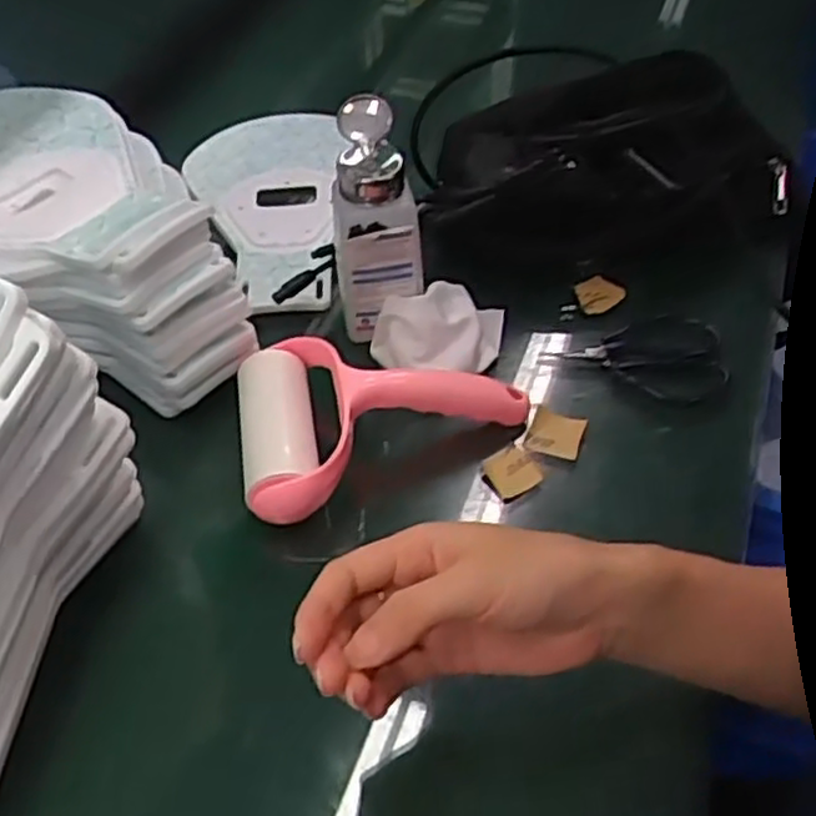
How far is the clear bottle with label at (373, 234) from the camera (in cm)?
56.4
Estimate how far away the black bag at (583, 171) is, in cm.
63.9
